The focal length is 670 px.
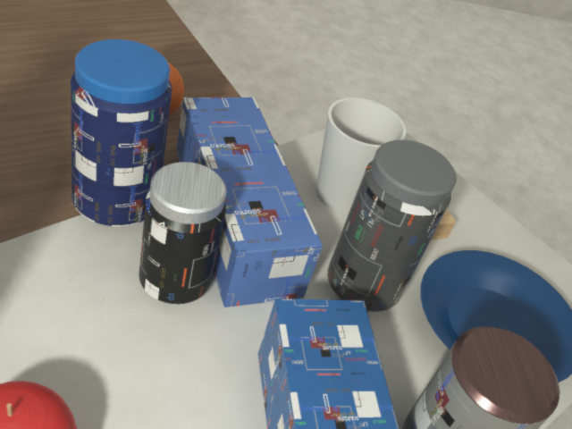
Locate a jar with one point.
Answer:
(181,231)

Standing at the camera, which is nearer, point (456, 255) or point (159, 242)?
point (159, 242)

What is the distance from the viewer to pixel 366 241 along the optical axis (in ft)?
1.781

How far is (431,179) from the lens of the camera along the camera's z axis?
20.20 inches

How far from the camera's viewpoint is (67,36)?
81.1cm

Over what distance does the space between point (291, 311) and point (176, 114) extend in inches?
13.39

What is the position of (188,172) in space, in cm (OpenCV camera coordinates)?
(-7.5, -3.2, 51.2)

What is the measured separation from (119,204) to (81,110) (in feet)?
0.306

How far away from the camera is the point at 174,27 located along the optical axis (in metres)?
0.879

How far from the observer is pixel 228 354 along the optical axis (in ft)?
1.754

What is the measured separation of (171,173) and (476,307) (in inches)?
12.25

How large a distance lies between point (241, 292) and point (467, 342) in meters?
0.193

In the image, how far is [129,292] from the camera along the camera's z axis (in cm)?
55.7

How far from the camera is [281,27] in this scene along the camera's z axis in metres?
2.389

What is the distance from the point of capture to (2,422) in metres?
0.387

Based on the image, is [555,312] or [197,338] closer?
[197,338]

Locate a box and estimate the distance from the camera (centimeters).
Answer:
(256,202), 56.6 centimeters

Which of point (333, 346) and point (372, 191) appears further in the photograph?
point (372, 191)

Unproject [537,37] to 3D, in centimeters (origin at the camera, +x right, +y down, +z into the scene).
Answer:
(104.6, -73.7, 279.4)
